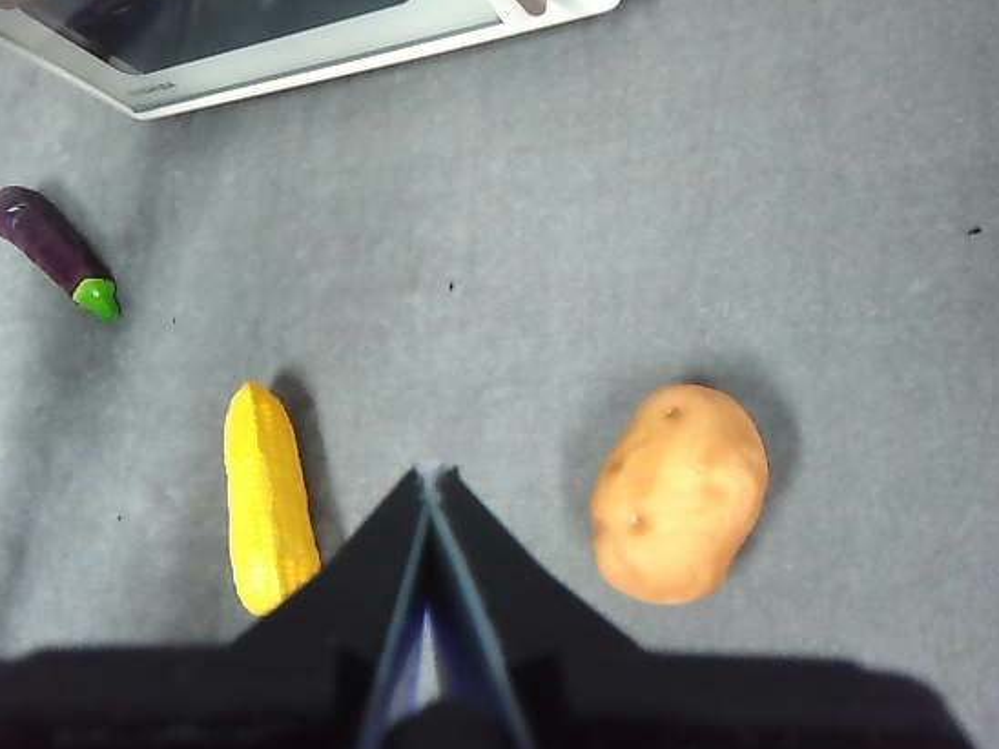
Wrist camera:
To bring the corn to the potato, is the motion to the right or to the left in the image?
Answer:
right
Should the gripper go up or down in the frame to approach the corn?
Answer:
down
